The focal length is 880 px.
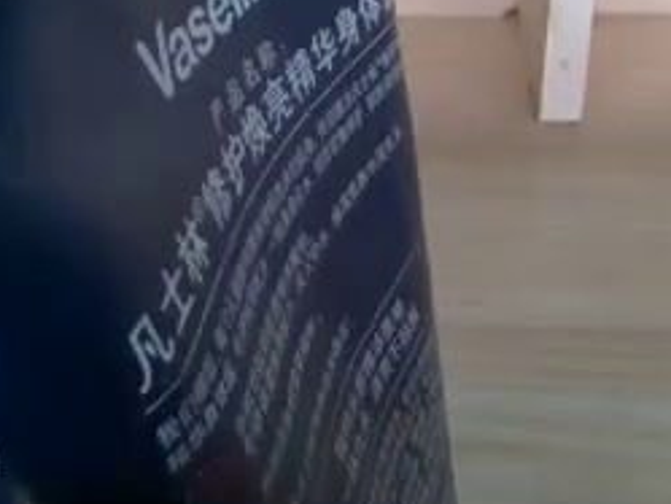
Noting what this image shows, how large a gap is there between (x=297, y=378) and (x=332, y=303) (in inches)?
0.39

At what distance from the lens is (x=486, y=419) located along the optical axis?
26.4 cm

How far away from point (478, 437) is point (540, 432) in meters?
0.018

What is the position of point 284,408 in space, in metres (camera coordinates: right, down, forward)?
(-0.005, 0.015, 0.087)

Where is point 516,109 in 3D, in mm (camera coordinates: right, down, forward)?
(79, -63, 382)

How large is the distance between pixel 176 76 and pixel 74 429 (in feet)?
0.087

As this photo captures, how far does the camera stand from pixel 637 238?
31.5 cm

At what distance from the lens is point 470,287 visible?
0.306 m

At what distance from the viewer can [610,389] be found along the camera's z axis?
0.269m

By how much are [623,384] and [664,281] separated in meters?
0.048

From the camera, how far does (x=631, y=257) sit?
30.9 centimetres

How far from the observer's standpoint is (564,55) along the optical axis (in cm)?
35.3

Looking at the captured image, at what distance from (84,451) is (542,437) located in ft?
0.694

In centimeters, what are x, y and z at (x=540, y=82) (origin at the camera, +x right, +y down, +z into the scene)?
(8.6, -7.2, 36.7)

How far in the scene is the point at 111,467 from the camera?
0.066m

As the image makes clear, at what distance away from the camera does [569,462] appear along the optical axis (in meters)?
0.251

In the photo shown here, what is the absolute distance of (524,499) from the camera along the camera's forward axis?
0.244m
